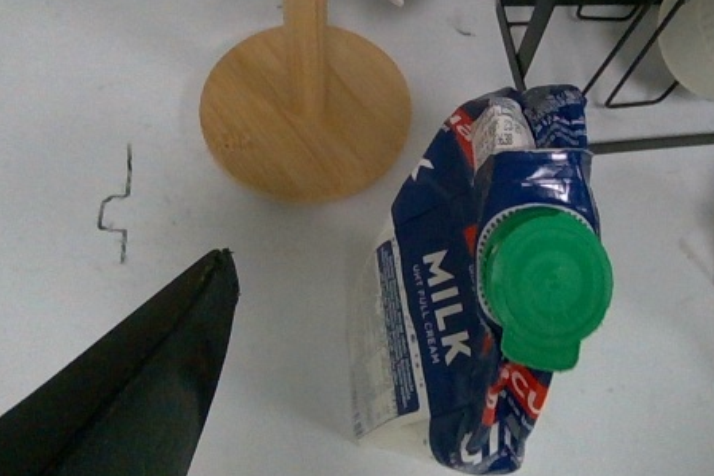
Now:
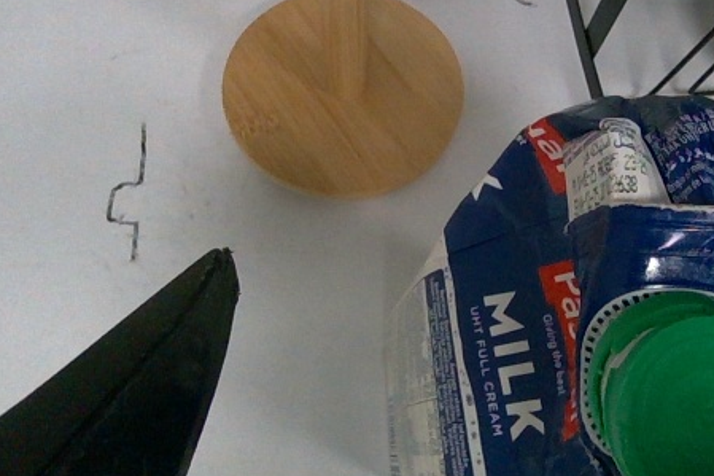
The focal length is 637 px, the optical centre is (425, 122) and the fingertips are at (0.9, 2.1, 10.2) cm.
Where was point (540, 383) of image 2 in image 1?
[467, 318]
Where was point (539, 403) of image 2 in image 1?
[467, 334]
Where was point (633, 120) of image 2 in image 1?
[515, 100]
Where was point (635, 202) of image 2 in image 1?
[509, 149]
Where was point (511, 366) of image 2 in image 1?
[445, 308]
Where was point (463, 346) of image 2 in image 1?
[408, 297]
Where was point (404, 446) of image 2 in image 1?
[364, 398]
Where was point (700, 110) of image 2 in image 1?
[561, 92]
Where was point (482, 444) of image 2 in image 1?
[424, 371]
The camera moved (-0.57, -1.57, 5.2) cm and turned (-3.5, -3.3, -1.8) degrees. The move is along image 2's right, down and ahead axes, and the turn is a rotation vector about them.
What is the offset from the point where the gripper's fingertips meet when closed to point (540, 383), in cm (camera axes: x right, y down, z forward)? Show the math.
In image 1: (467, 318)
Lens distortion: small
Corrected for the turn = (467, 318) rotated by (3.5, 3.3, 1.8) degrees = (497, 279)
Parallax in y = 279 - 383 = -104 px
Pixels from centre = 279 - 122 = 157 px
Depth = (focal length * move down - pixels from centre * move ahead) / parallax = (637 * (-1.57) - 157 * 5.2) / (-104) = (-1000.09 - 816.4) / (-104) = -1816.49 / (-104) = 17.5 cm
Right of the camera = (x - centre x) * depth / focal length = (540 - 425) * 17.5 / 637 = 3.2 cm
Down from the camera = (y - centre y) * depth / focal length = (383 - 122) * 17.5 / 637 = 7.2 cm
From the fingertips = (right, down, depth) - fingertips = (3.2, 7.2, 17.5) - (0.9, 2.1, 10.2) = (2.3, 5.1, 7.3) cm
Between the fingers? no
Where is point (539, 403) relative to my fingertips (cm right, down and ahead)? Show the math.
In image 1: (467, 334)
Lens distortion: small
Corrected for the turn = (467, 334) rotated by (3.5, 3.3, 1.8) degrees = (497, 294)
Parallax in y = 294 - 403 = -109 px
Pixels from centre = 294 - 122 = 172 px
Depth = (focal length * move down - pixels from centre * move ahead) / parallax = (637 * (-1.57) - 172 * 5.2) / (-109) = (-1000.09 - 894.4) / (-109) = -1894.49 / (-109) = 17.4 cm
Right of the camera = (x - centre x) * depth / focal length = (539 - 425) * 17.4 / 637 = 3.1 cm
Down from the camera = (y - centre y) * depth / focal length = (403 - 122) * 17.4 / 637 = 7.7 cm
From the fingertips = (right, down, depth) - fingertips = (3.1, 7.7, 17.4) - (0.9, 2.1, 10.2) = (2.2, 5.6, 7.2) cm
Between the fingers? no
